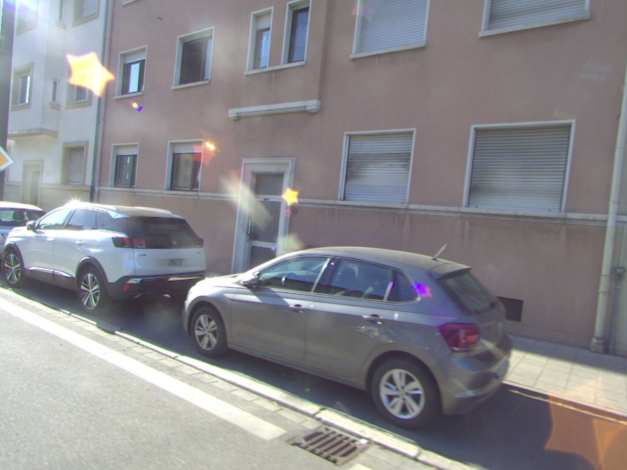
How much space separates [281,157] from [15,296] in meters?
5.97

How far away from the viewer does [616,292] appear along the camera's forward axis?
20.1ft

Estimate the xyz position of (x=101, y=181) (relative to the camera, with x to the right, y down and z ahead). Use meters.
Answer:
(-7.57, -1.81, 15.45)

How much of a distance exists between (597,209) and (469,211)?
6.52 ft

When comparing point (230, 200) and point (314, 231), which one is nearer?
point (314, 231)

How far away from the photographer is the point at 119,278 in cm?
623

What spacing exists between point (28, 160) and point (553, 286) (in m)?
21.1

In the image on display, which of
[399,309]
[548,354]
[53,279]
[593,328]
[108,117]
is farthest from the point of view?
[108,117]

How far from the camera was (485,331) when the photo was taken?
11.4 ft

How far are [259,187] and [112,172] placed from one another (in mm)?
7049

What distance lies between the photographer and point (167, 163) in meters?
13.2

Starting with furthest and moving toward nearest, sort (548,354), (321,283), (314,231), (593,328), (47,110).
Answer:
(47,110) → (314,231) → (593,328) → (548,354) → (321,283)

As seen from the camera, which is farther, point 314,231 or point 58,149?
point 58,149

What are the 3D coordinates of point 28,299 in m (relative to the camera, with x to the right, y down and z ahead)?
(-4.87, 1.08, 7.37)

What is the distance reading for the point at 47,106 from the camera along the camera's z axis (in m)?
17.3

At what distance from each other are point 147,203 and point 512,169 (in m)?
10.9

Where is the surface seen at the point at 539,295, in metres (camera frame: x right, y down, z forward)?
(3.82, 0.98, 6.76)

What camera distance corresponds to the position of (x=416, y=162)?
821 centimetres

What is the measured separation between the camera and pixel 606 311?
6.10 meters

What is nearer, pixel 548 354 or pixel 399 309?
pixel 399 309

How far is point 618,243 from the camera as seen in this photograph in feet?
20.2

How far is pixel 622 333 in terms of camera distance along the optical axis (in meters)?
6.05

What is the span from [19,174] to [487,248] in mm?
20813
